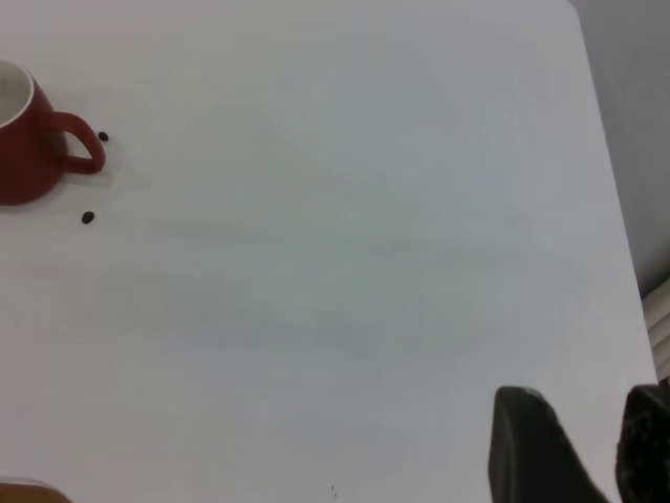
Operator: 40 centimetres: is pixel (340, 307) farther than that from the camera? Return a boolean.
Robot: true
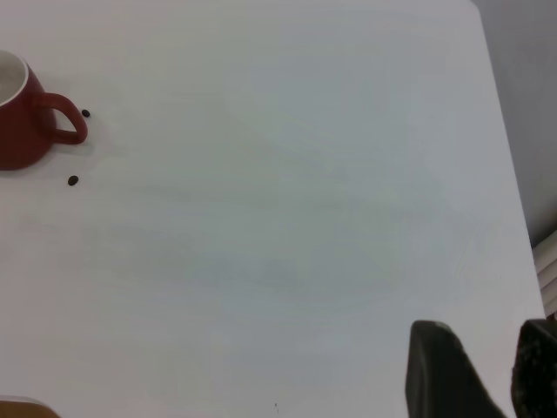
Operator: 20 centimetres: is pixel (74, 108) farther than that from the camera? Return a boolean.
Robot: true
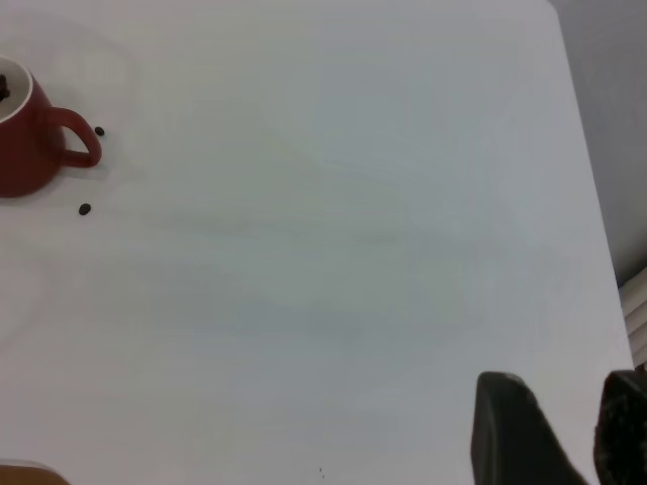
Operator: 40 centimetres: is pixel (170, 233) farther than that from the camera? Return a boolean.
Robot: true
